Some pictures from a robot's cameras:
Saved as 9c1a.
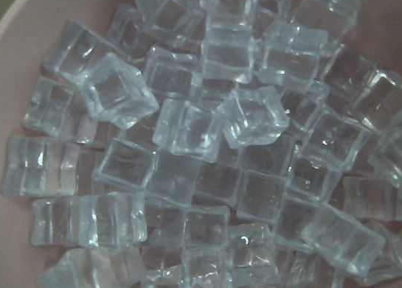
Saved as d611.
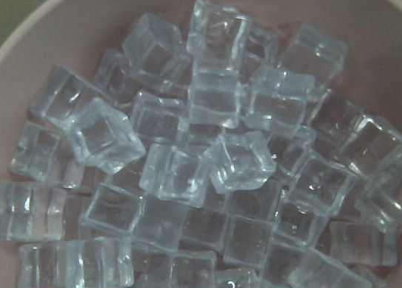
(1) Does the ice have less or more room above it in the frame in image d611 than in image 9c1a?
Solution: more
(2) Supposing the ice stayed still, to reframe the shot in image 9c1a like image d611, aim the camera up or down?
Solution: up
